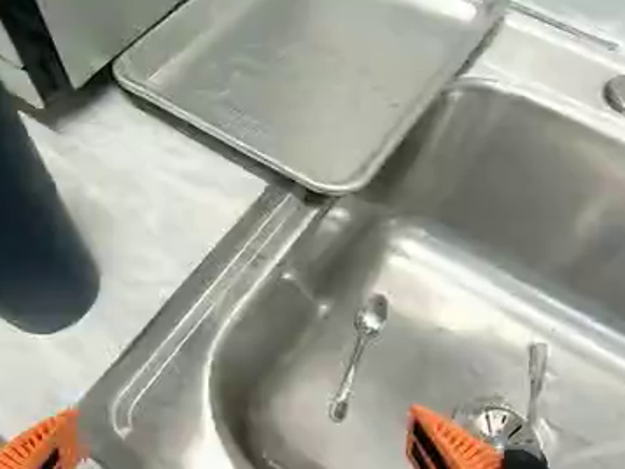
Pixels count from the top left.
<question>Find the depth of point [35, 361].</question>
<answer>23.2 centimetres</answer>
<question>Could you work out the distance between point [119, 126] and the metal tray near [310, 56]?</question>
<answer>18.7 centimetres</answer>
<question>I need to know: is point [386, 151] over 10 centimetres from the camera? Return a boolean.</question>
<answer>true</answer>
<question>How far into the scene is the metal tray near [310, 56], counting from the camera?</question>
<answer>42.7 centimetres</answer>
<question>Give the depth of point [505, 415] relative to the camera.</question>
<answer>47.0 centimetres</answer>
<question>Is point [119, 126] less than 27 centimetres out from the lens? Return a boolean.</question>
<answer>false</answer>
